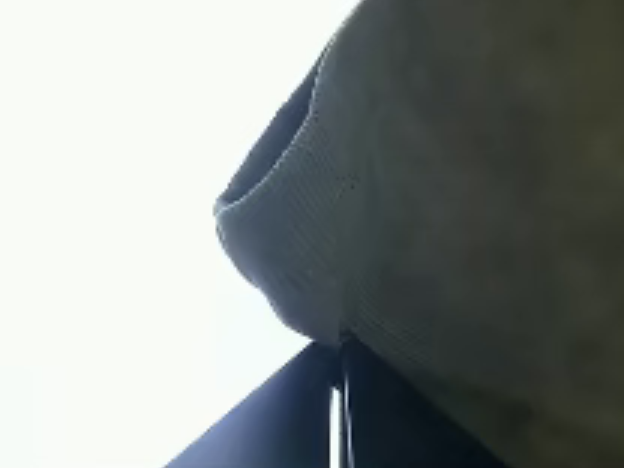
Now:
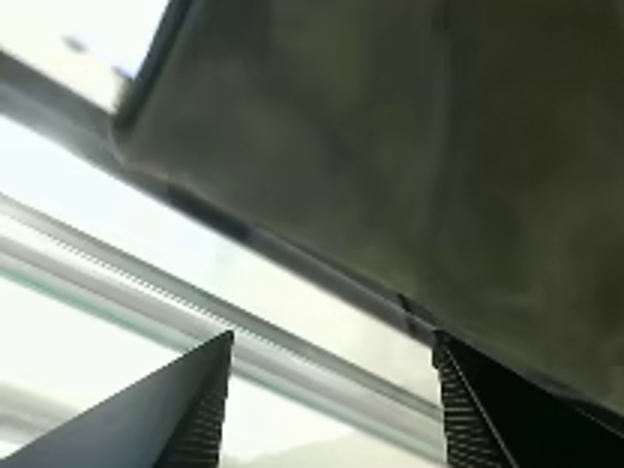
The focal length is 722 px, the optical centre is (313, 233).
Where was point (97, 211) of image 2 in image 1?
out of view
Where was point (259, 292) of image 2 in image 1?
out of view
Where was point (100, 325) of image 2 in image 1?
out of view
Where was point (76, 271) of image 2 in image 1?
out of view
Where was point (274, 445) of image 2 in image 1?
out of view
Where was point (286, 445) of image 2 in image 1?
out of view
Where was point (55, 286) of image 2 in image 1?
out of view
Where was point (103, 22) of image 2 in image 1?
out of view
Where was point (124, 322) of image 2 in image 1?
out of view
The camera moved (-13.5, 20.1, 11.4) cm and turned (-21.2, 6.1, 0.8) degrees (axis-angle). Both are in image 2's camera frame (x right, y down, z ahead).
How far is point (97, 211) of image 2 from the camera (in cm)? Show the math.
In image 1: out of view, so can't triangulate
Depth ≈ 25.4 cm
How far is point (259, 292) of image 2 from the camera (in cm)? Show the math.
In image 1: out of view, so can't triangulate
Depth ≈ 28.4 cm
